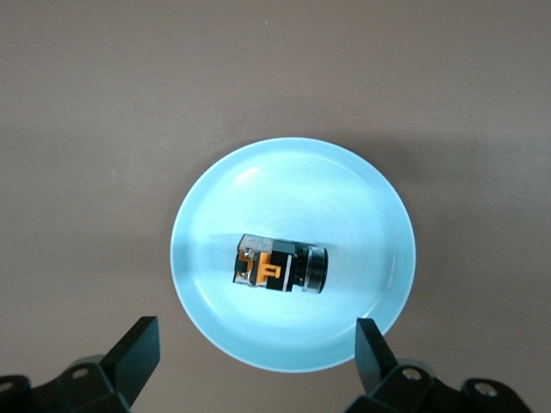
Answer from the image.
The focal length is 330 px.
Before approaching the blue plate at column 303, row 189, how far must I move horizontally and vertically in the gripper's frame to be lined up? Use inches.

right by 1.1 / up by 2.7

